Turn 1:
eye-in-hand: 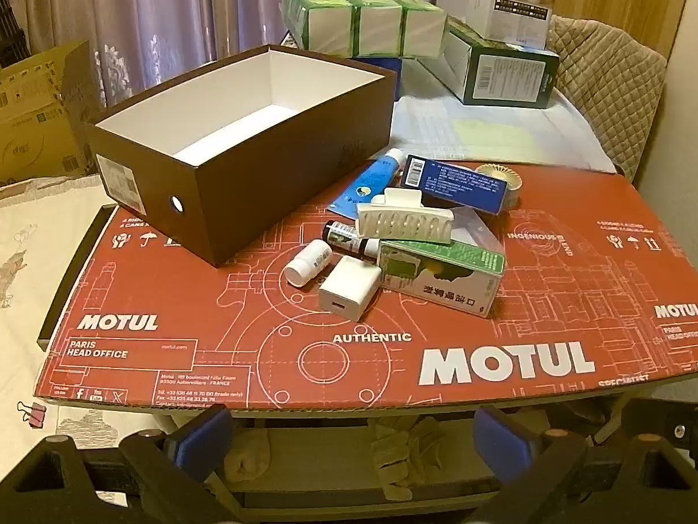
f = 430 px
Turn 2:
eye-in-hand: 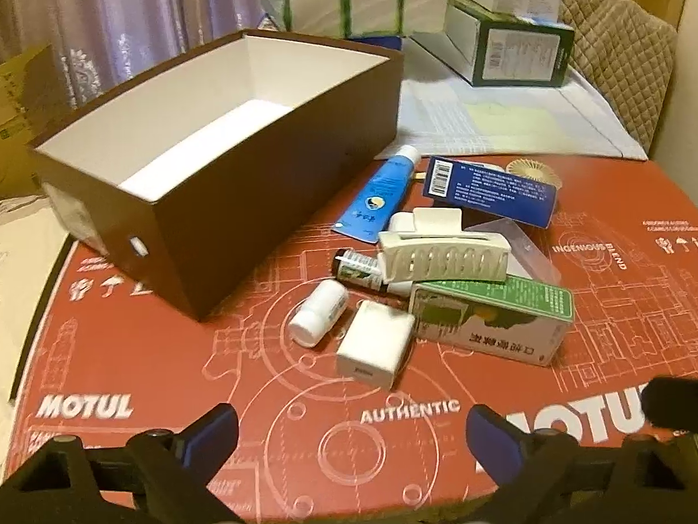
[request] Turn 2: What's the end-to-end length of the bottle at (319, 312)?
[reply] 0.056 m
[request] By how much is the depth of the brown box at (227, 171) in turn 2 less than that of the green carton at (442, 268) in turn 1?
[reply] 0.094 m
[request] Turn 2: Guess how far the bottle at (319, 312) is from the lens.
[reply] 0.304 m
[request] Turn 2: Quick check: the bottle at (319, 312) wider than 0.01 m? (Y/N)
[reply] Y
